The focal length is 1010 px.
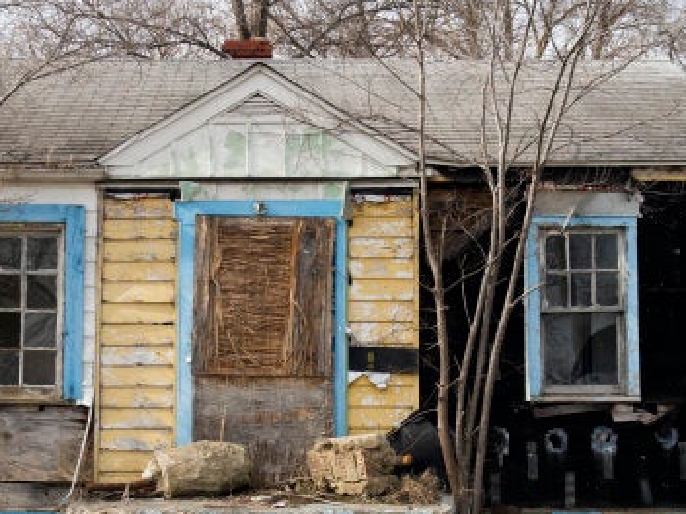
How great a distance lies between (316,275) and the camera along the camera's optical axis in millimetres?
8604

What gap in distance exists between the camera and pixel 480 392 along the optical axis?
866cm

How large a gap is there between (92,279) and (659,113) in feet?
18.6

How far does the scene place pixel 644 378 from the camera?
8.98m

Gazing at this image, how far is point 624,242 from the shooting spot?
908 cm

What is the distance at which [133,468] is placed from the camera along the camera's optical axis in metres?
8.32

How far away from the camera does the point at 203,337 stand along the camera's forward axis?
8.46 meters

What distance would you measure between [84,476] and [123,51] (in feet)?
32.8

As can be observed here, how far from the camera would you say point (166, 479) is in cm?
755

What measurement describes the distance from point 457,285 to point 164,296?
8.24ft

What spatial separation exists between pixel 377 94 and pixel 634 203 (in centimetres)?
267

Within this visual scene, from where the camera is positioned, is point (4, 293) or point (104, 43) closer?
point (4, 293)

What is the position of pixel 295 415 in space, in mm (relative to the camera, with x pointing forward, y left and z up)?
(8464, 401, -1334)

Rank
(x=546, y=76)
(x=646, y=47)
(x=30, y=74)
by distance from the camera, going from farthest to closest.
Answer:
(x=546, y=76)
(x=646, y=47)
(x=30, y=74)

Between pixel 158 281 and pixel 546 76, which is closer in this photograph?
pixel 158 281

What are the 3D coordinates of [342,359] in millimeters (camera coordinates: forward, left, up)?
(8548, 10, -863)

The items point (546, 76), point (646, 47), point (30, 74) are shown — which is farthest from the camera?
point (546, 76)

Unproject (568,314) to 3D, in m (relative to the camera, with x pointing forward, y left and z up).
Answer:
(9.07, -1.97, -0.51)

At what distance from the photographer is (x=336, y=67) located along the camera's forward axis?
1173cm

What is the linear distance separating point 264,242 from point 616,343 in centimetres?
323

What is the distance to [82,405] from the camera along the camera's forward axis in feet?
27.5

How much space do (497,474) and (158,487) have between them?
296cm

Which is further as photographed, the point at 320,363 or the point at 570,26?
the point at 570,26
